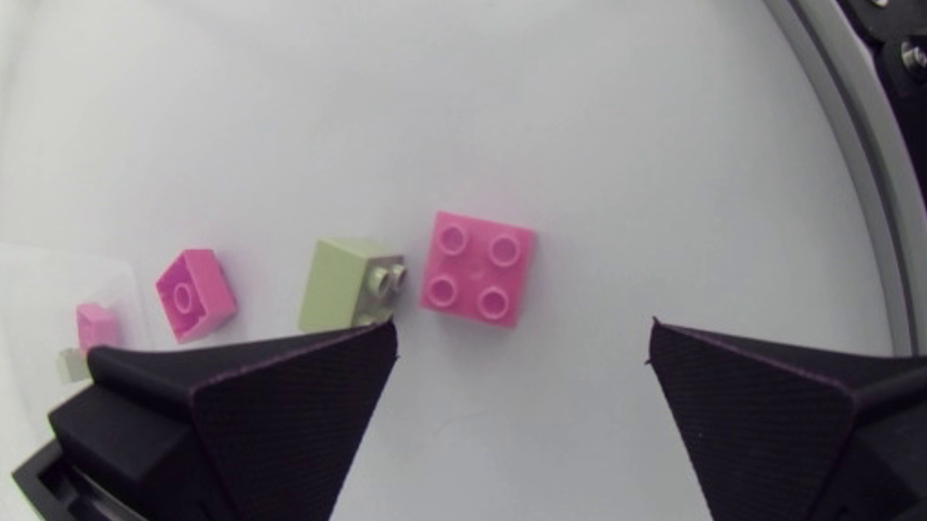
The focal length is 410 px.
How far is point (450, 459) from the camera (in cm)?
14.2
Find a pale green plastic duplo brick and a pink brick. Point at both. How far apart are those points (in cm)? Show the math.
Pale green plastic duplo brick: pixel (359, 268), depth ~ 11.5 cm
Pink brick: pixel (479, 248), depth ~ 12.5 cm
Gap across the image ~ 3.6 cm
Depth gap = 12.5 - 11.5 = 1.0 cm
Distance = sqrt(gap across the image**2 + depth gap**2) = sqrt(3.6**2 + 1.0**2) = 3.7 cm
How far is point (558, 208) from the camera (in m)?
0.14
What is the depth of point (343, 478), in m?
0.08
